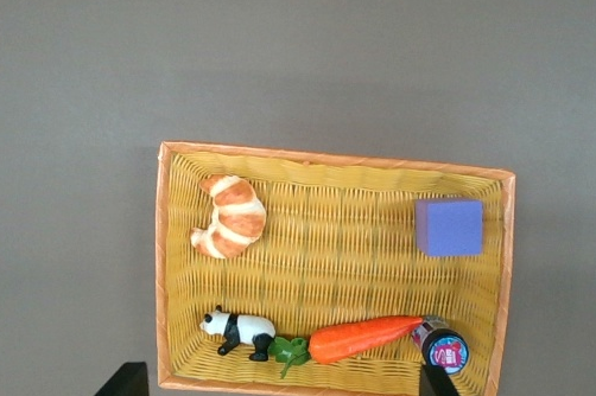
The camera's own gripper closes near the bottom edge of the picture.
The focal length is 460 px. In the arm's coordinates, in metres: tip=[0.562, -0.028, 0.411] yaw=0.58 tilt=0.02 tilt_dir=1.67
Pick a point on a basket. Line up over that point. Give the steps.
Basket: pixel (336, 257)
Spot straight below the gripper: (302, 244)
Offset right in the picture ≈ 0.043 m
Offset up in the picture ≈ -0.017 m
Picture right, in the arm's axes = (cos(yaw), sin(yaw)) = (cos(0.58), sin(0.58)) = (0.836, 0.548)
Picture up, in the arm's axes = (-sin(yaw), cos(yaw)) = (-0.548, 0.836)
Move = offset right · picture right + offset up · picture up = 0.043 · (0.836, 0.548) + (-0.017) · (-0.548, 0.836) = (0.045, 0.009) m
Target = tip + move = (0.562, -0.028) + (0.045, 0.009) = (0.607, -0.019) m
Distance to move = √(0.045² + 0.009²) = 0.046 m
Lined up before moving (within 0.02 m)? 0.046 ≥ 0.02, so no
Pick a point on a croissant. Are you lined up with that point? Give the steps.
Croissant: pixel (239, 218)
Spot straight below the gripper: (302, 244)
Offset right in the picture ≈ -0.069 m
Offset up in the picture ≈ 0.038 m
Picture right, in the arm's axes = (cos(yaw), sin(yaw)) = (cos(0.58), sin(0.58)) = (0.836, 0.548)
Picture up, in the arm's axes = (-sin(yaw), cos(yaw)) = (-0.548, 0.836)
Move = offset right · picture right + offset up · picture up = -0.069 · (0.836, 0.548) + 0.038 · (-0.548, 0.836) = (-0.079, -0.006) m
Target = tip + move = (0.562, -0.028) + (-0.079, -0.006) = (0.483, -0.034) m
Distance to move = √((-0.079)² + (-0.006)²) = 0.079 m
Lined up (within 0.02 m)? 0.079 ≥ 0.02, so no
